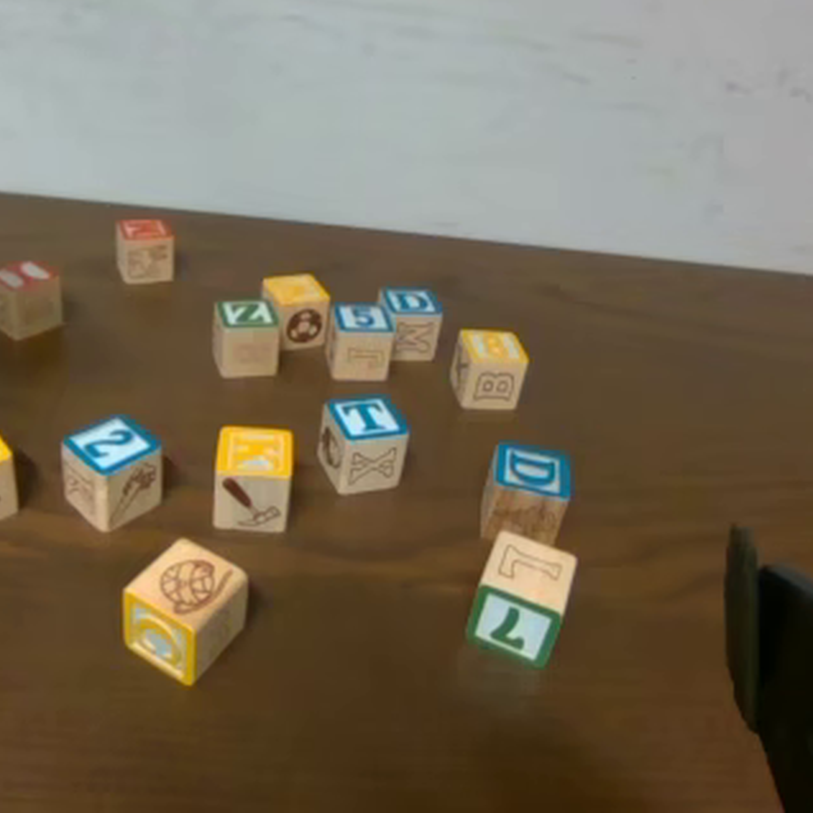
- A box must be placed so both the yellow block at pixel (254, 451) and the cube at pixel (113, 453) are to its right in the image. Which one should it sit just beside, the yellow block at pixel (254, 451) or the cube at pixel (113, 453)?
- the cube
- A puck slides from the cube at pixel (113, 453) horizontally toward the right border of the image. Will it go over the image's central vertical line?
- yes
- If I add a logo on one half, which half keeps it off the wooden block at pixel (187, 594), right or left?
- right
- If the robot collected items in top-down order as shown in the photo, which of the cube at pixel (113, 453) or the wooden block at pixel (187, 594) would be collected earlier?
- the cube
